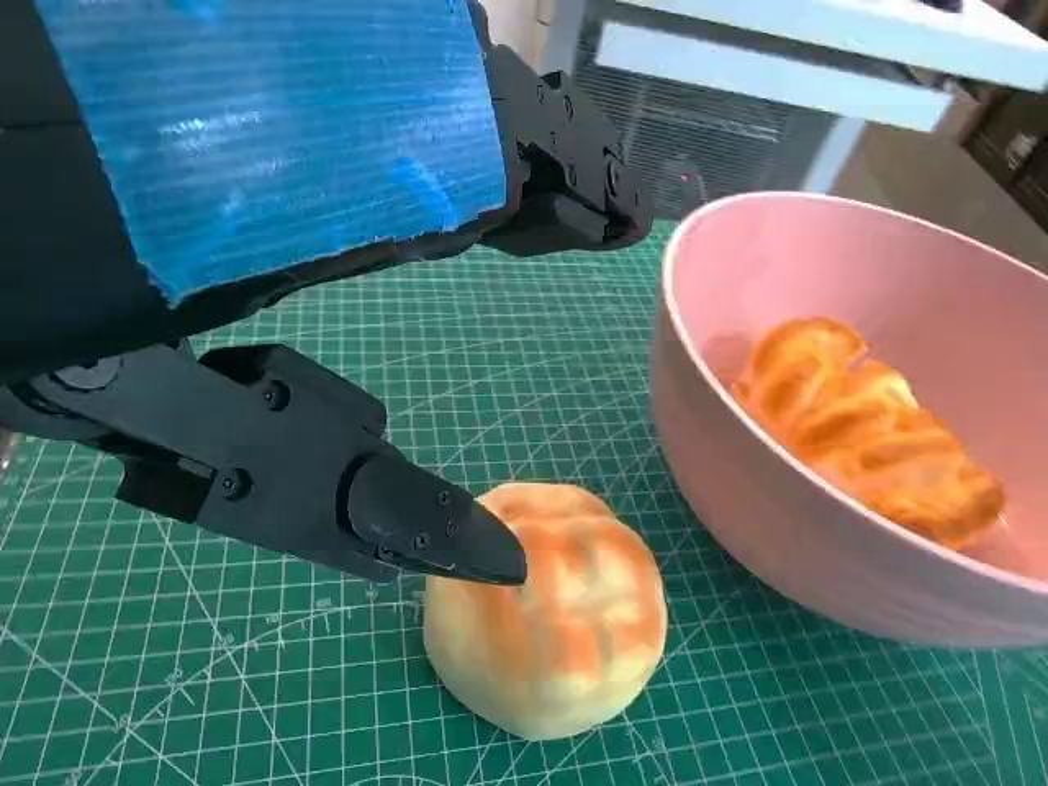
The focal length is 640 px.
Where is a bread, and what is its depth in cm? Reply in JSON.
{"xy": [547, 655], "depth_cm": 17.2}
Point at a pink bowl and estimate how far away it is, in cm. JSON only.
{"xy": [944, 307], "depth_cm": 28.9}
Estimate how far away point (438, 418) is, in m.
0.282
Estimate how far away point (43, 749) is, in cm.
17.0
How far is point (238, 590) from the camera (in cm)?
21.1
